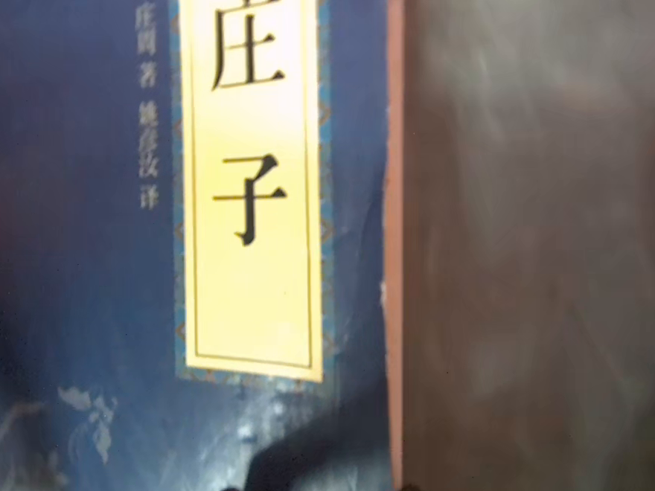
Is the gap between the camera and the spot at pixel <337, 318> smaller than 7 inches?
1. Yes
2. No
1. Yes

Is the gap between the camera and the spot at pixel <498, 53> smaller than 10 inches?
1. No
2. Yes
2. Yes

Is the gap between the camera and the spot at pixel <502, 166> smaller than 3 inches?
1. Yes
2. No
2. No

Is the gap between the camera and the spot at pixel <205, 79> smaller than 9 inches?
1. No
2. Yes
2. Yes

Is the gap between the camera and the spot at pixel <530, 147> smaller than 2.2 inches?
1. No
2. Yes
1. No

